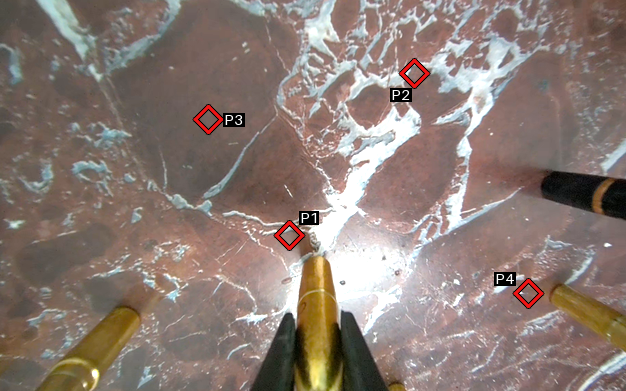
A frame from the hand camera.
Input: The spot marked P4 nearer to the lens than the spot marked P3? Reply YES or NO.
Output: NO
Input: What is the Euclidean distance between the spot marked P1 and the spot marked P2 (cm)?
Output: 11 cm
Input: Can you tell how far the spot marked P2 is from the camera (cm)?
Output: 13 cm
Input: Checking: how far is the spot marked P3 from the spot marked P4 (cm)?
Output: 25 cm
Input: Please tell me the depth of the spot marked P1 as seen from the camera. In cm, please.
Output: 14 cm
